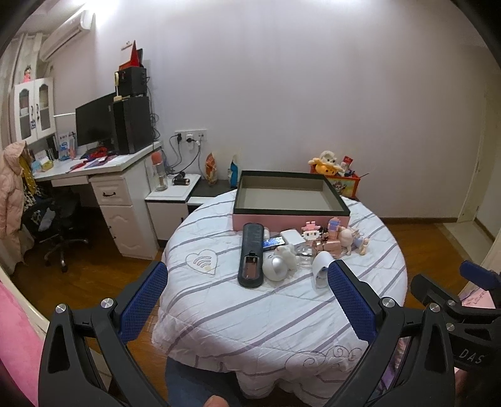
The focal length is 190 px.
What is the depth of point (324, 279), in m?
0.32
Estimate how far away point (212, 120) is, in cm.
126.8
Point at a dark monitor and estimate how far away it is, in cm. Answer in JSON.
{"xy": [94, 117], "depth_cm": 107.7}
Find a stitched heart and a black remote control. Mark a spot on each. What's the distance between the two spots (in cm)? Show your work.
Stitched heart: at (204, 262), depth ≈ 36.1 cm
Black remote control: at (251, 277), depth ≈ 32.2 cm
Gap across the image ≈ 9.2 cm
Depth gap = 36.1 − 32.2 = 3.9 cm
Total distance = √(gap across the image² + depth gap²) = √(9.2² + 3.9²) = 10.0 cm
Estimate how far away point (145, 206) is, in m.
1.17
